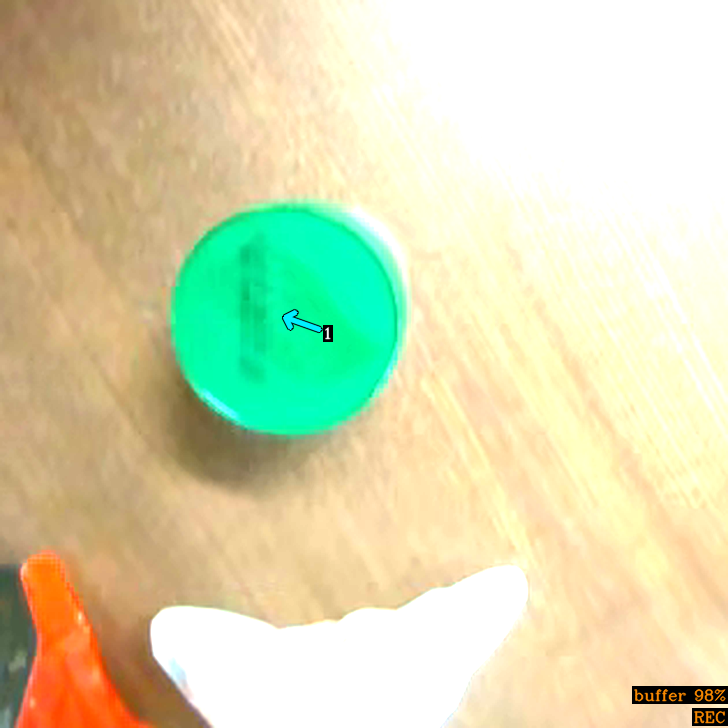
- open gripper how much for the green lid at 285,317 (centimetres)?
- It measures about 6.7 cm.
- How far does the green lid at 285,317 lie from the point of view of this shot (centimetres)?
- Roughly 21.1 cm from the viewpoint.
